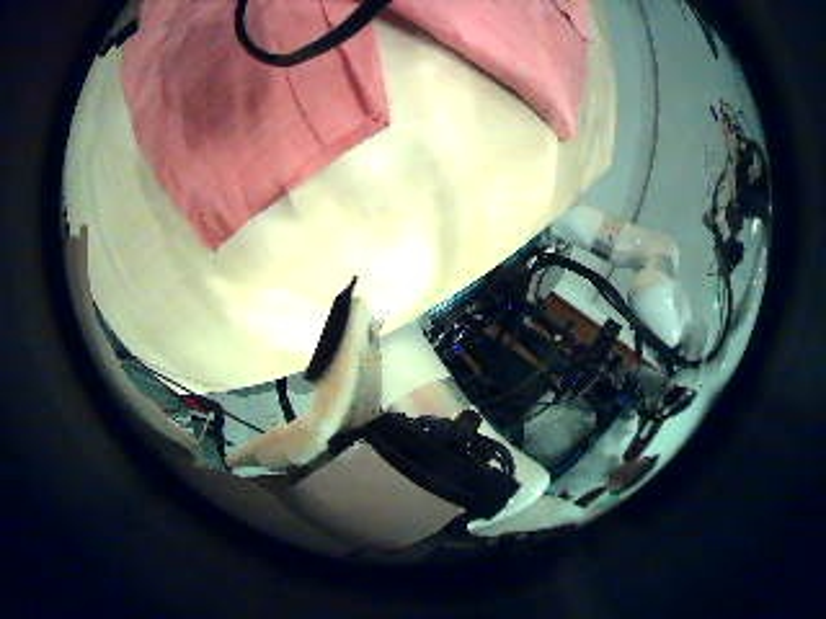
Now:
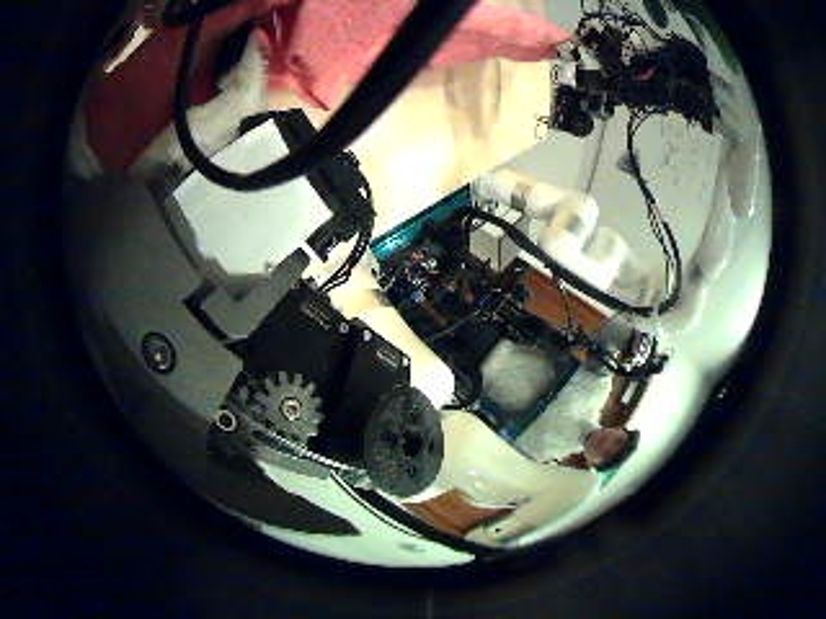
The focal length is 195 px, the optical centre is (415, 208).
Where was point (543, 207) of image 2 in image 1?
[630, 254]
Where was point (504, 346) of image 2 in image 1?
[550, 399]
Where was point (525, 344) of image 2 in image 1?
[568, 398]
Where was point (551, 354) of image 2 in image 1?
[593, 404]
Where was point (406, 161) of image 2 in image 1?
[502, 196]
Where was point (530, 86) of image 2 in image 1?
[605, 106]
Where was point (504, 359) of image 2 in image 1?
[547, 414]
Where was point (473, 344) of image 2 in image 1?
[516, 397]
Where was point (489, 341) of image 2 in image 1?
[533, 394]
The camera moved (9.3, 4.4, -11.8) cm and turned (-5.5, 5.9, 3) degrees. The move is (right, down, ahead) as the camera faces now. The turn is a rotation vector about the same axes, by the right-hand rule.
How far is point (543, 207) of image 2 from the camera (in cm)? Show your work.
Same point in image 1: (630, 254)
Lens distortion: too large to triangulate
Depth ≈ 40.1 cm
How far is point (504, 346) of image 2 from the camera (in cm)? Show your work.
Same point in image 1: (550, 399)
Lens distortion: too large to triangulate
Depth ≈ 56.3 cm
